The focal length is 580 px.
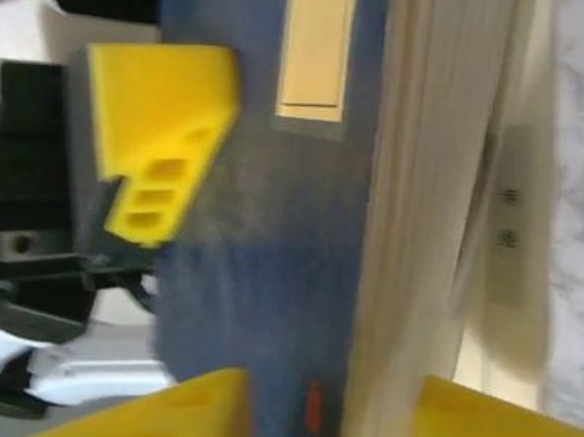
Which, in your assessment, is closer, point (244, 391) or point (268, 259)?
point (244, 391)

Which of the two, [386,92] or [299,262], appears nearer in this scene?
[386,92]

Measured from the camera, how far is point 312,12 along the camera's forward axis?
95mm

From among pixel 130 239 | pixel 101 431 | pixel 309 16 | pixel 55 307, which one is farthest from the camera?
pixel 55 307

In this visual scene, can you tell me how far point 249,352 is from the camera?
0.120 metres

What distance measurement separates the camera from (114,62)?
13.2 cm

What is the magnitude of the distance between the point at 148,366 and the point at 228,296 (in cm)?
35.7

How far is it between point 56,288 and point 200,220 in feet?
0.565

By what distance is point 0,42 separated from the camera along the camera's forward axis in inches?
23.03

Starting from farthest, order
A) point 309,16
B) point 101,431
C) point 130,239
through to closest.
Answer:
point 130,239, point 309,16, point 101,431

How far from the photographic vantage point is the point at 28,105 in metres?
0.179

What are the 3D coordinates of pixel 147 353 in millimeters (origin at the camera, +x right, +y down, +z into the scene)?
(-111, 104, 464)

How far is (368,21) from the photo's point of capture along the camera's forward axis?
80 mm

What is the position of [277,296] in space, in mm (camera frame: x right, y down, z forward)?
(-3, 14, 109)

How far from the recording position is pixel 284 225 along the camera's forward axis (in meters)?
0.105

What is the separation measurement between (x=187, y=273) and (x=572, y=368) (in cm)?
28.4

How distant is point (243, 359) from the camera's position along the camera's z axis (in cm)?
12.3

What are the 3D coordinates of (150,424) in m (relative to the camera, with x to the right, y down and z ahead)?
(-0.018, 0.026, 0.075)

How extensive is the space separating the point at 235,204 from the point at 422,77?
59mm

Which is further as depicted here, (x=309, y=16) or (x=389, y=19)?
(x=309, y=16)

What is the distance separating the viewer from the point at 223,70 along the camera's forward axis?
0.128m

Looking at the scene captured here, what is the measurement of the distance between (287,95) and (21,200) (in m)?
0.111

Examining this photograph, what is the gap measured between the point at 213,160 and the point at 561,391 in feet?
0.993
